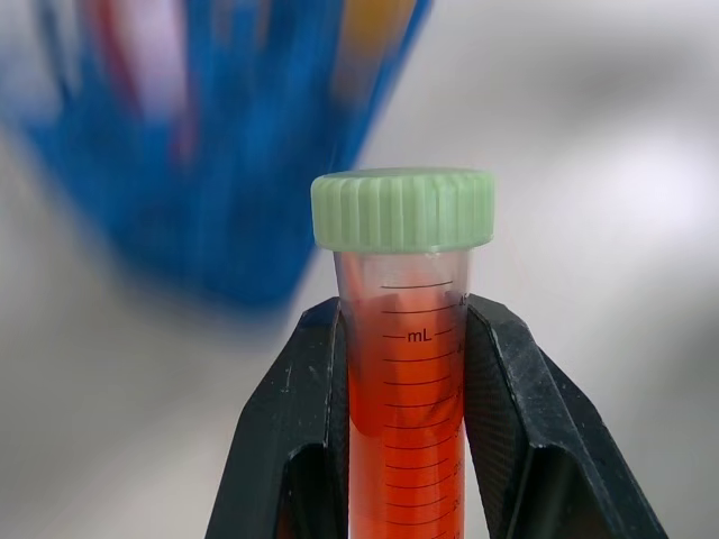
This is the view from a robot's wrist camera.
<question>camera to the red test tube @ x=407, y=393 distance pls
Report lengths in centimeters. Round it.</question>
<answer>8 cm</answer>
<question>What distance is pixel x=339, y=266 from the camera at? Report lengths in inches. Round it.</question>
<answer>3 in</answer>
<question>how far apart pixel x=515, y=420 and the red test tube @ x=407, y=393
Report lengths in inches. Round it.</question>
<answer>1 in</answer>
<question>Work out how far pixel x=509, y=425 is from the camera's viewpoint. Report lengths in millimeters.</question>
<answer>63 mm</answer>
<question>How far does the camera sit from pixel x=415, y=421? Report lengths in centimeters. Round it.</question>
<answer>9 cm</answer>
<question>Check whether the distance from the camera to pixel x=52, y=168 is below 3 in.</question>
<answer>no</answer>
